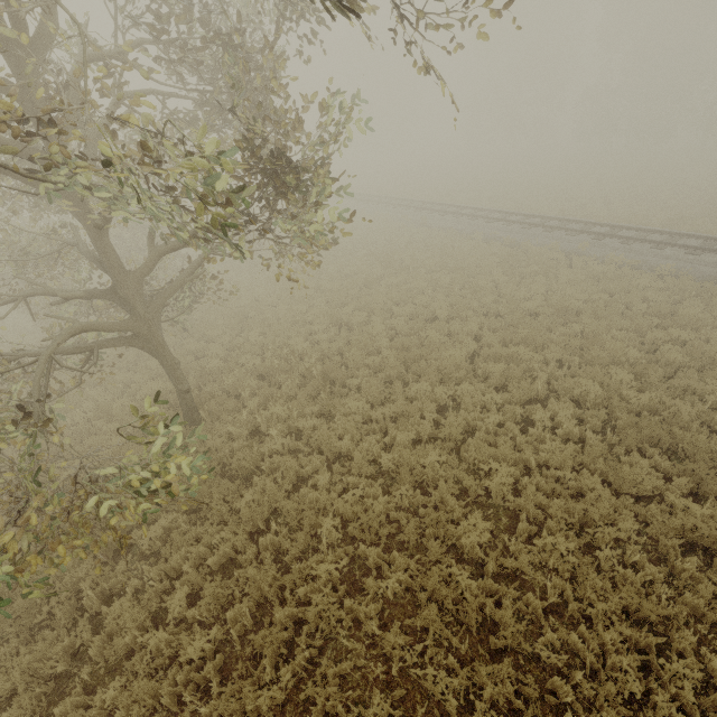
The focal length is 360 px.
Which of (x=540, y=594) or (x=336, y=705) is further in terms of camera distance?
(x=540, y=594)

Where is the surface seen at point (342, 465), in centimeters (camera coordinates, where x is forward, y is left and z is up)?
(830, 38, -248)

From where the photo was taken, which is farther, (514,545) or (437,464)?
(437,464)

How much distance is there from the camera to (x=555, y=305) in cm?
1239

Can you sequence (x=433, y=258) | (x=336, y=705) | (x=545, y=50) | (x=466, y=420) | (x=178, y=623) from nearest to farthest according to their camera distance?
(x=336, y=705) < (x=178, y=623) < (x=466, y=420) < (x=433, y=258) < (x=545, y=50)

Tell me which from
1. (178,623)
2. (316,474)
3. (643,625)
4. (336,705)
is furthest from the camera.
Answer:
(316,474)

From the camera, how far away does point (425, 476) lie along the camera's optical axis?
7.43 meters

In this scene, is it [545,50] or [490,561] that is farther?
[545,50]

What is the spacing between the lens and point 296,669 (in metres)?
5.21

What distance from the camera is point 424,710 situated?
4430 mm

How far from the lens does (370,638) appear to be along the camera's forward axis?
550 centimetres

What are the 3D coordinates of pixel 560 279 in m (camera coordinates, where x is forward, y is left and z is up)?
(14.41, -8.13, 3.18)

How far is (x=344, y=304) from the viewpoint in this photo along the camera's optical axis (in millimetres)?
15391

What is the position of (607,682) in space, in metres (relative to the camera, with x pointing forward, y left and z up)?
(4.59, -3.19, -4.16)

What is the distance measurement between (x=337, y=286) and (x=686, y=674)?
47.6ft

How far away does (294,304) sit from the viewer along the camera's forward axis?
1462 centimetres

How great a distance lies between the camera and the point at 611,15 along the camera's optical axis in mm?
33500

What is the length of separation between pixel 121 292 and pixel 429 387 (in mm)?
7605

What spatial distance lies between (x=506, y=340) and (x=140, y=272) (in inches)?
404

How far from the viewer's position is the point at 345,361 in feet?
36.3

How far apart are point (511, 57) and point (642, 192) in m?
33.7

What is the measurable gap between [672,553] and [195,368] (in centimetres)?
1253
